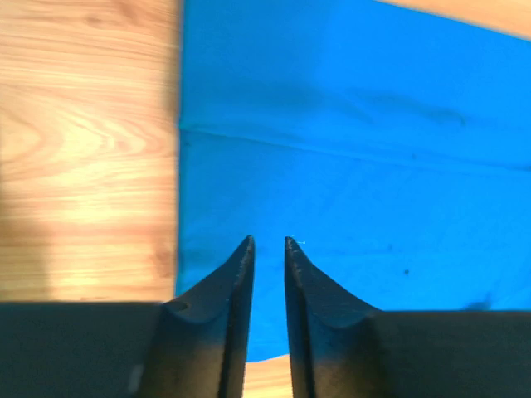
### Is the blue cloth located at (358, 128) sitting left or right of the fingertips?
right

### how much further does the gripper need to advance to be level with the blue cloth
13.9 centimeters

